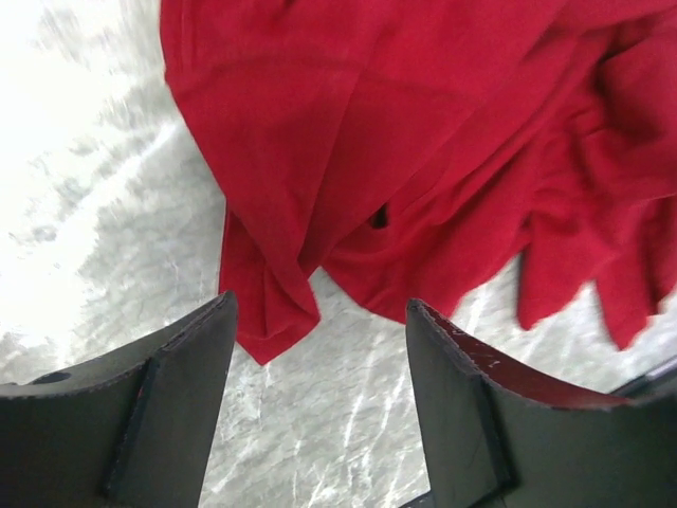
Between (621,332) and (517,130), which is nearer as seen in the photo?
(517,130)

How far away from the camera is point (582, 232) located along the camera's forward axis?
0.28 m

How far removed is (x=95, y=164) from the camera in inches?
7.13

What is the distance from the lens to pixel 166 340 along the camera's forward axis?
0.325 ft

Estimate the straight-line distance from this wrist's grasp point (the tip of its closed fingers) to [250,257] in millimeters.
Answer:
79

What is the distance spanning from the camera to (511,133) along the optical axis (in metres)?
0.25

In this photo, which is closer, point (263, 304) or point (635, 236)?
point (263, 304)

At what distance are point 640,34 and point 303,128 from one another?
23.9cm

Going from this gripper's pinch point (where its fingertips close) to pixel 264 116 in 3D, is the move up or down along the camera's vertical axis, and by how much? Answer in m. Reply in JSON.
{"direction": "up", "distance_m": 0.081}

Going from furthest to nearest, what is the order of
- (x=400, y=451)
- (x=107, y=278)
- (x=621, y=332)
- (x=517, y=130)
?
(x=621, y=332)
(x=400, y=451)
(x=517, y=130)
(x=107, y=278)

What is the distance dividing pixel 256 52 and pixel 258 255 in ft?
0.32

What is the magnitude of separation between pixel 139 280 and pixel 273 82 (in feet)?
0.37

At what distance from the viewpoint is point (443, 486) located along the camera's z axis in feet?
0.32

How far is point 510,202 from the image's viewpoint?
0.25m

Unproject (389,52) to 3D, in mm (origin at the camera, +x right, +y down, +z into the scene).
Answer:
(26, -99, 199)

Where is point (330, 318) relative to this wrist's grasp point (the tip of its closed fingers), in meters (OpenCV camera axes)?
(0.002, 0.020, 0.104)

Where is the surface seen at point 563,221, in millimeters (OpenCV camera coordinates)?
(155, -24, 281)

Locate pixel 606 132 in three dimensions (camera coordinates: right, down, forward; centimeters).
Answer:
(18.3, -8.4, 27.8)

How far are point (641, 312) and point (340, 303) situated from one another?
1.042 feet

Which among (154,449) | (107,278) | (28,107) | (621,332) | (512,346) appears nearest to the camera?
(154,449)

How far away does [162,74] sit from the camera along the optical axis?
0.18 m

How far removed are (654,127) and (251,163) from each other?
0.24 m

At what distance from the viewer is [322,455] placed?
0.28m

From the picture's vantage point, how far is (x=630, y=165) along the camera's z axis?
267 mm

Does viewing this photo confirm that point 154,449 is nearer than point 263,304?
Yes

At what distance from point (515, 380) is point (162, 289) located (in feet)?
0.58

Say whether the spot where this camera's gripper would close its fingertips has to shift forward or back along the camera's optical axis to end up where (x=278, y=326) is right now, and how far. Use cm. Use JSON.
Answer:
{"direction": "forward", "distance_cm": 6.9}
